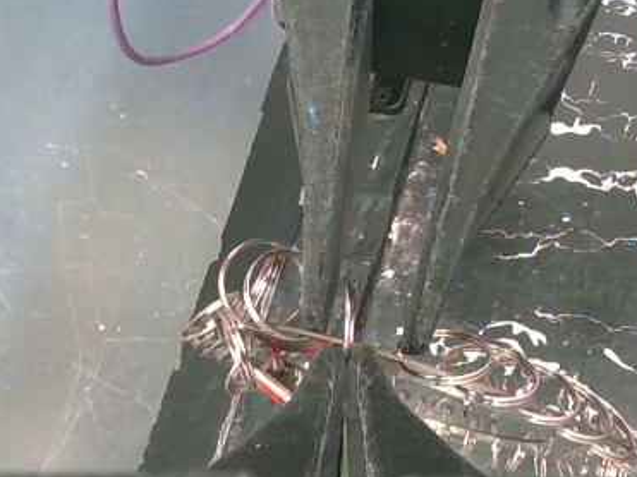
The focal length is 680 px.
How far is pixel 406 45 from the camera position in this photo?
177mm

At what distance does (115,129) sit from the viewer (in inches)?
22.67

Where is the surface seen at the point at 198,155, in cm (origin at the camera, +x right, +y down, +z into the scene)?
(-9.3, -6.4, 53.3)

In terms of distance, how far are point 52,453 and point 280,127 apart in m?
0.29

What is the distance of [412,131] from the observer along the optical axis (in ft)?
1.58

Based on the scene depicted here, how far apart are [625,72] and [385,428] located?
1.352ft

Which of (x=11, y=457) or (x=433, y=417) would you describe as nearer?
(x=433, y=417)

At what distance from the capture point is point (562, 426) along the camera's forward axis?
0.36 meters

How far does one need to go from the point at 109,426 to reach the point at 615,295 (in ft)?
1.13

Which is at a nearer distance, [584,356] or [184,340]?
[584,356]

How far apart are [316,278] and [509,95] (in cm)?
5.4

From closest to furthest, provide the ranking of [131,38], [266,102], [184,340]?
[184,340] < [266,102] < [131,38]

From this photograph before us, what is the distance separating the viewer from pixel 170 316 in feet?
1.59

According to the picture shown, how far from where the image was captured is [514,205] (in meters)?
0.43

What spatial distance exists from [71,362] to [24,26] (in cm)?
35.7

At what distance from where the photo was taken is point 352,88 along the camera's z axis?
135 mm

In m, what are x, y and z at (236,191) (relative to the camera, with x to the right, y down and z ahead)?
(-0.061, -0.034, 0.506)

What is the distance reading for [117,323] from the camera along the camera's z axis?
500mm

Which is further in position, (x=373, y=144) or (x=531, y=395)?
(x=373, y=144)

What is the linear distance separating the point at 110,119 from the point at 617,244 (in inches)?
16.30

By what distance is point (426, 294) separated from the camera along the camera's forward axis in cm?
14.2

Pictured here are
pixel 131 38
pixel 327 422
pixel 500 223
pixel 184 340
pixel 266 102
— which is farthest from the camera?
pixel 131 38

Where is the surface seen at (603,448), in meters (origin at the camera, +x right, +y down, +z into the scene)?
(0.155, 0.114, 0.352)
